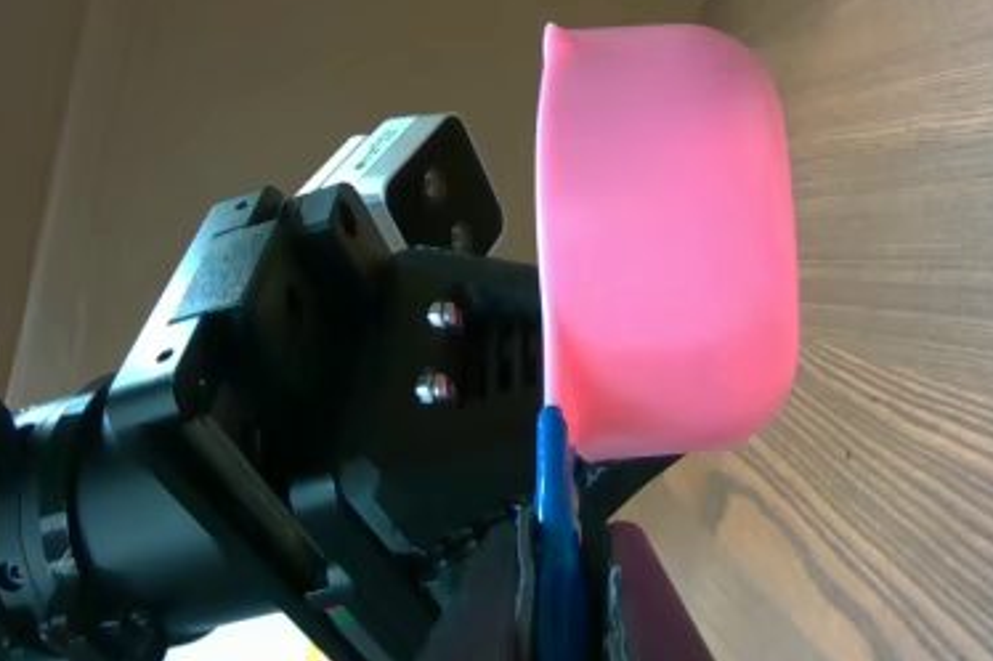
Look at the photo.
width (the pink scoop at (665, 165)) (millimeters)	34
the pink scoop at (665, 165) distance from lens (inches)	5
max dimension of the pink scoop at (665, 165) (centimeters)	6
